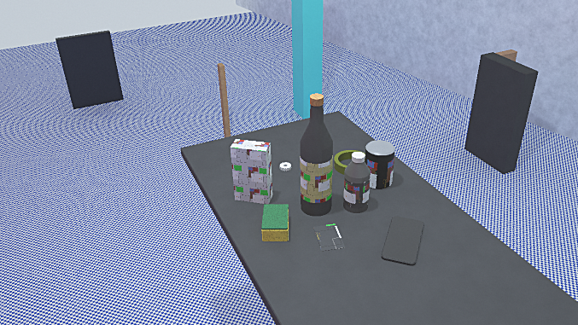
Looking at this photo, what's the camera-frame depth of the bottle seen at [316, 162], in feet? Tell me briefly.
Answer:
Looks like 3.9 feet.
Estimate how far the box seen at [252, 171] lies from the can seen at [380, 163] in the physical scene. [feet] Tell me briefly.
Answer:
It comes to 1.1 feet.
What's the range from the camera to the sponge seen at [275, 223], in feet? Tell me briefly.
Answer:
It's about 3.9 feet away.
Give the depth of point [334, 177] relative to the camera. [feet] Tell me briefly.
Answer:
It's 4.6 feet away.
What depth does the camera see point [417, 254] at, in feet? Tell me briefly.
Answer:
It's about 3.7 feet away.
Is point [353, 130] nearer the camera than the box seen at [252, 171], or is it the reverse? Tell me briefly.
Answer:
It's the box seen at [252, 171].
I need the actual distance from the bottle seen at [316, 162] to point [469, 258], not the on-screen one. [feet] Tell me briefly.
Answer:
roughly 1.3 feet
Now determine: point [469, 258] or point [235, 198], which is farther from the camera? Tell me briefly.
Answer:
My answer is point [235, 198].
